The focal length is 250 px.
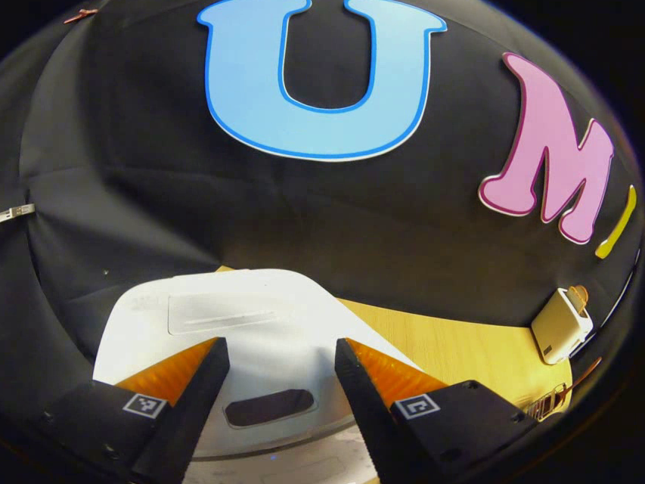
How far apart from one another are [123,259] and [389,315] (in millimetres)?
446

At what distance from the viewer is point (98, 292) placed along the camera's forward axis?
298 mm

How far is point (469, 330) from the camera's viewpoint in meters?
0.354

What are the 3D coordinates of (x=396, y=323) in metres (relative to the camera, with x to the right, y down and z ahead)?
(0.120, 0.141, 0.348)

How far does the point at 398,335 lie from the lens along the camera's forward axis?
0.336 meters

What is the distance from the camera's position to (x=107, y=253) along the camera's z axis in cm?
28.8

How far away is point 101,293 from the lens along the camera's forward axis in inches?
11.92

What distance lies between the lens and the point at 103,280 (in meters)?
0.302

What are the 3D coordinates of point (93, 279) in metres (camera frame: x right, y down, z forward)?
(-0.409, 0.079, 0.287)

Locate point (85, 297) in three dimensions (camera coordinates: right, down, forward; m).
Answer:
(-0.436, 0.122, 0.277)

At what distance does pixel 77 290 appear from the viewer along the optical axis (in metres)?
0.263

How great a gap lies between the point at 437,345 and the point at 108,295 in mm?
593

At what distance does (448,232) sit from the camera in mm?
222

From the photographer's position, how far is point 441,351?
0.326m
